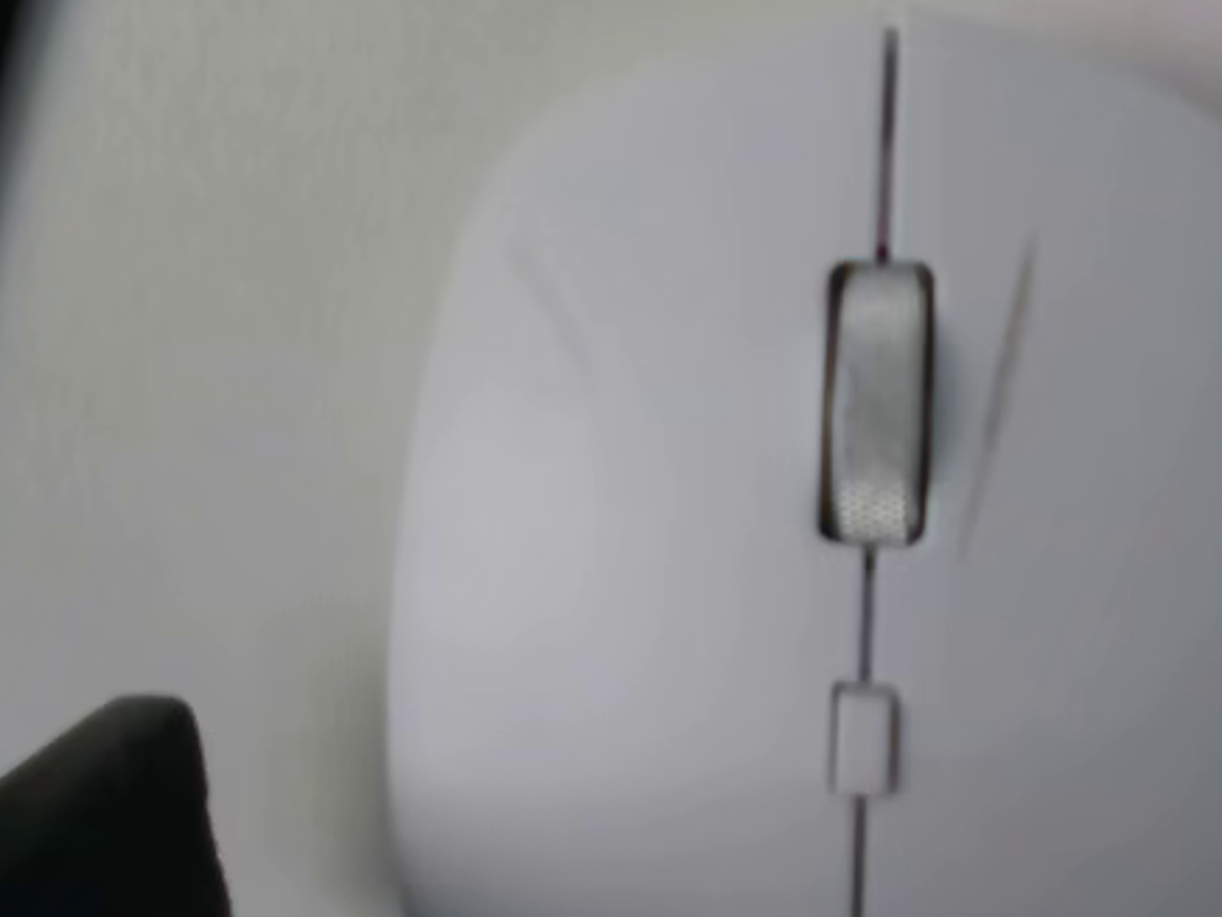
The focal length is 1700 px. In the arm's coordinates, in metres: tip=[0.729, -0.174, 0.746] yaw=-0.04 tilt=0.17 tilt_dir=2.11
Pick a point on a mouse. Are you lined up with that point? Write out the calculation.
Mouse: at (993, 722)
Spot straight below the gripper: (862, 727)
Error right in the picture ≈ 0.008 m
Error up in the picture ≈ 0.010 m
Picture right, in the arm's axes = (cos(yaw), sin(yaw)) = (cos(-0.04), sin(-0.04)) = (0.999, -0.040)
Picture up, in the arm's axes = (-sin(yaw), cos(yaw)) = (0.040, 0.999)
Move = error right · picture right + error up · picture up = 0.008 · (0.999, -0.040) + 0.010 · (0.040, 0.999) = (0.008, 0.010) m
New position = tip + move = (0.729, -0.174) + (0.008, 0.010) = (0.737, -0.164) m
Length of the move = √(0.008² + 0.010²) = 0.013 m
Lined up (within 0.02 m)? 0.013 < 0.02, so yes
